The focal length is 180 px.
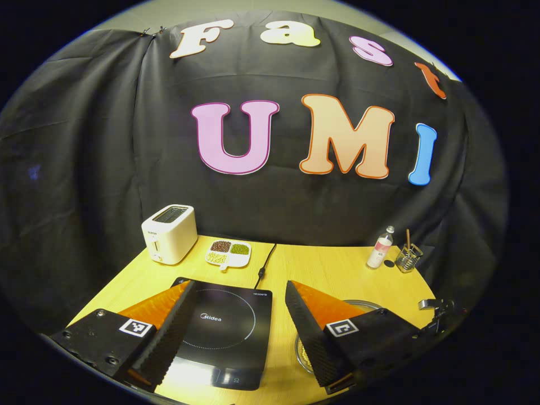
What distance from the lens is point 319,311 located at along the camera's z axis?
94mm

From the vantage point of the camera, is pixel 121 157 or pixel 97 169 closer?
pixel 97 169

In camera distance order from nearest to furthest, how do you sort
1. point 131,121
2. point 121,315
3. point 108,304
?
point 121,315
point 108,304
point 131,121

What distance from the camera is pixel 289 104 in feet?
1.607

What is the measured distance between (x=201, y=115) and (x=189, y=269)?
578 millimetres

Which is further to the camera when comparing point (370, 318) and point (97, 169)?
point (97, 169)

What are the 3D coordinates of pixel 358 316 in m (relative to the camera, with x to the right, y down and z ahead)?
(0.055, 0.073, 0.075)

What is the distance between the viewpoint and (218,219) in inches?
25.16

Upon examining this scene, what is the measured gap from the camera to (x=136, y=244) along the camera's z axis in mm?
632

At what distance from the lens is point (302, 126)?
20.23 inches

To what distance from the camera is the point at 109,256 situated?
50.4 centimetres

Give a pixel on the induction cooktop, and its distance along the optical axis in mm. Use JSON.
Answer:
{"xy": [224, 332], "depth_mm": 259}

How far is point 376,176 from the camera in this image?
0.554 meters

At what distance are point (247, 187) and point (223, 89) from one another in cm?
39.5

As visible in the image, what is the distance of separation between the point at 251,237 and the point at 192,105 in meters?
0.591

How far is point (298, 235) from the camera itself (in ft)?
2.159

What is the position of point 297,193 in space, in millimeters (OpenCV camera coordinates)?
(92, -35, 598)

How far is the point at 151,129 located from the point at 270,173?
19.35 inches
